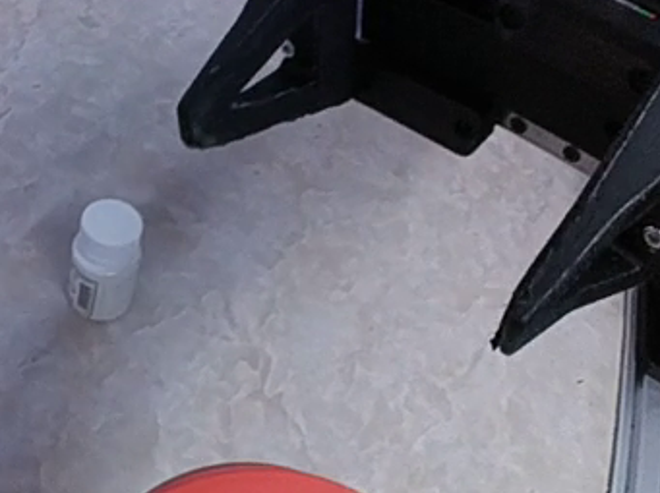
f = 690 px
If this photo were printed on thin paper and viewed from the back against a light, which side would the small white capped bottle near 105,260 be on, right or left?
=> right
Which half of the picture (right or left) would you mask so that the small white capped bottle near 105,260 stays visible?
=> right
